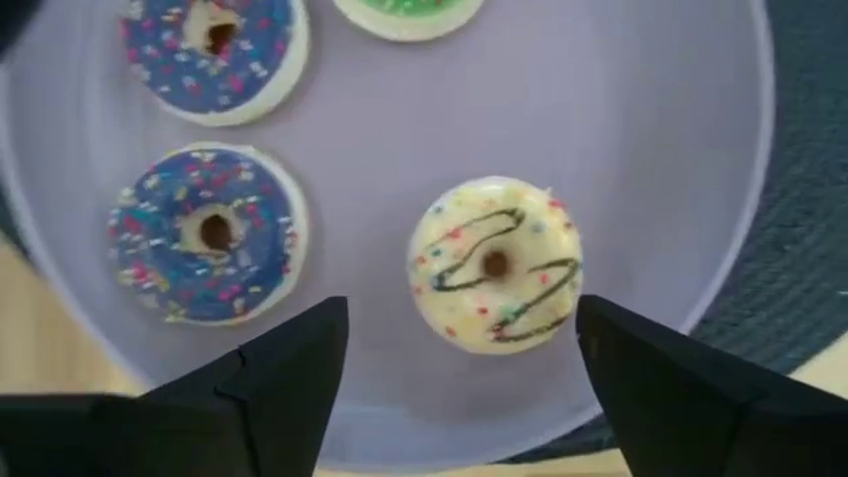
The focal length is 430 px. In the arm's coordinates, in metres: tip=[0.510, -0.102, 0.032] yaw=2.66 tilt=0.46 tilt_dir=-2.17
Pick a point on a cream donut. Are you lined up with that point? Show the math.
Cream donut: pixel (497, 263)
Spot straight below the gripper: (465, 317)
Gap right in the picture ≈ 0.008 m
Gap up in the picture ≈ 0.014 m
Picture right, in the arm's axes = (cos(yaw), sin(yaw)) = (cos(2.66), sin(2.66)) = (-0.886, 0.463)
Picture up, in the arm's axes = (-sin(yaw), cos(yaw)) = (-0.463, -0.886)
Move = gap right · picture right + gap up · picture up = 0.008 · (-0.886, 0.463) + 0.014 · (-0.463, -0.886) = (-0.014, -0.009) m
Goal = tip + move = (0.510, -0.102) + (-0.014, -0.009) = (0.496, -0.111) m
Distance to move = √((-0.014)² + (-0.009)²) = 0.017 m
Lined up (within 0.02 m)? 0.017 < 0.02, so yes
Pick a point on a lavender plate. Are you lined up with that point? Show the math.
Lavender plate: pixel (663, 199)
Spot straight below the gripper: (465, 317)
Gap right in the picture ≈ 0.057 m
Gap up in the picture ≈ 0.033 m
Picture right, in the arm's axes = (cos(yaw), sin(yaw)) = (cos(2.66), sin(2.66)) = (-0.886, 0.463)
Picture up, in the arm's axes = (-sin(yaw), cos(yaw)) = (-0.463, -0.886)
Move = gap right · picture right + gap up · picture up = 0.057 · (-0.886, 0.463) + 0.033 · (-0.463, -0.886) = (-0.066, -0.003) m
Goal = tip + move = (0.510, -0.102) + (-0.066, -0.003) = (0.444, -0.105) m
Distance to move = √((-0.066)² + (-0.003)²) = 0.066 m
Lined up (within 0.02 m)? 0.066 ≥ 0.02, so no
